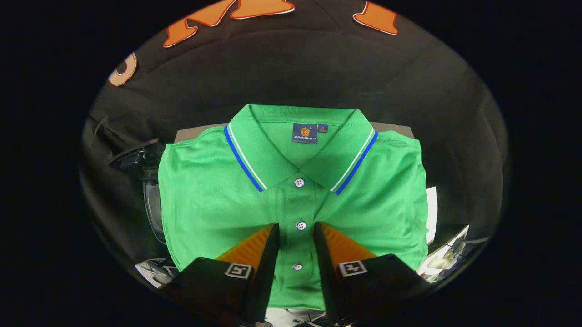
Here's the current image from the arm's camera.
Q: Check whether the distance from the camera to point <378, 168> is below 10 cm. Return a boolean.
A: false
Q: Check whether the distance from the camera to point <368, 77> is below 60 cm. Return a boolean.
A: true
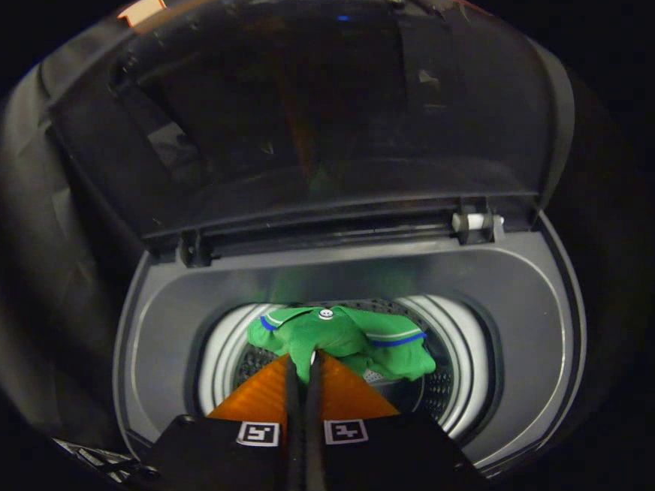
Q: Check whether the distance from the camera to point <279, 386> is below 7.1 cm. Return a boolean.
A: false
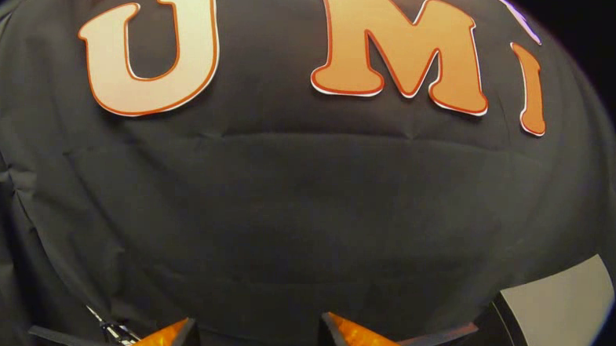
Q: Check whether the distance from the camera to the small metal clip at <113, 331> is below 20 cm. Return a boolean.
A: false
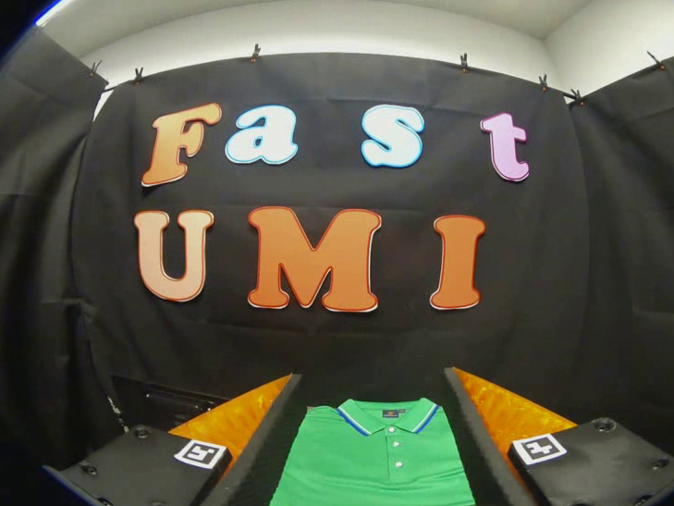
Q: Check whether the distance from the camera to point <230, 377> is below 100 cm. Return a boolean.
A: true
